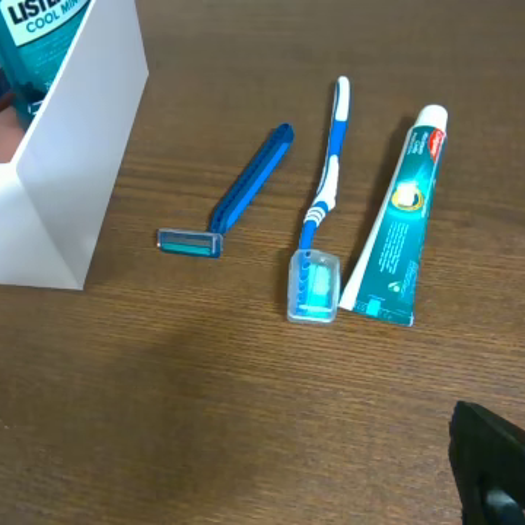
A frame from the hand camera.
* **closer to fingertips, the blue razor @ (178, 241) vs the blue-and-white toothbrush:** blue-and-white toothbrush
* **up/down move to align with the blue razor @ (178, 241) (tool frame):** down: 2.8 cm
